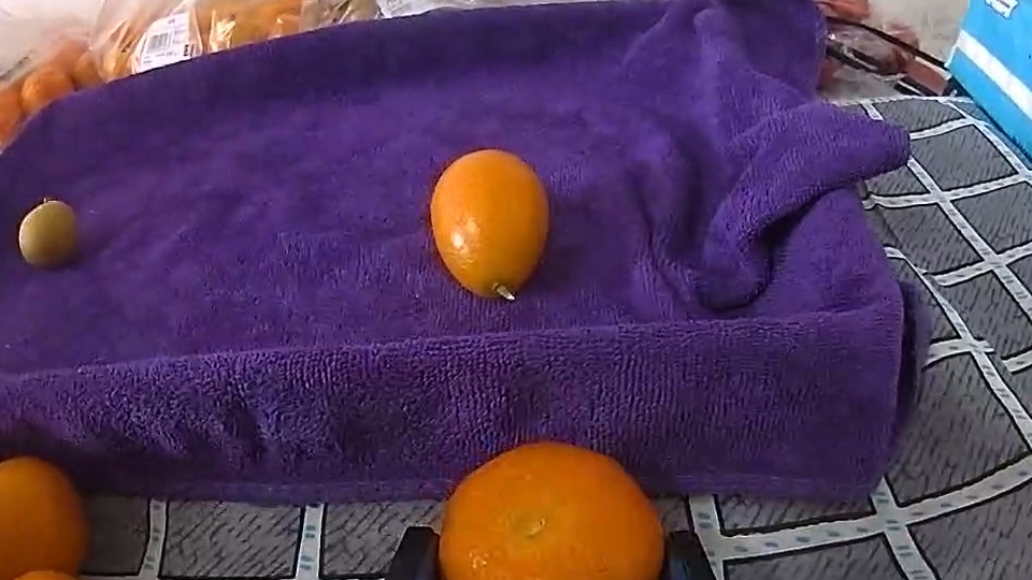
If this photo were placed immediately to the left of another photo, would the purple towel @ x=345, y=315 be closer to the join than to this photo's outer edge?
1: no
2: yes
1
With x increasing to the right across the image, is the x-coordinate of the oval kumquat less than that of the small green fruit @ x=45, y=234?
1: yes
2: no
2
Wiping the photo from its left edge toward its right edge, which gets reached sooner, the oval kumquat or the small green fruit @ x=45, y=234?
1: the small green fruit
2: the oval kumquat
1
